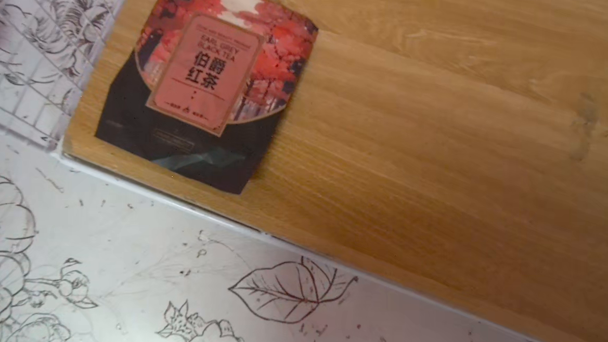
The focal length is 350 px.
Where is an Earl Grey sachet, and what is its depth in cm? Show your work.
Position in the image: (203, 75)
Endpoints: (134, 46), (281, 112)
Span in pixels = sqrt((281 - 134)^2 + (112 - 46)^2) = 161 px
Real span: about 7.7 cm
Distance from the camera = focal length * real span / span in pixels = 350 * 7.7 / 161 = 16.7 cm
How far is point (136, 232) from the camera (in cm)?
17.0
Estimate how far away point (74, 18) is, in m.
0.19
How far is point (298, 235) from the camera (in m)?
0.15
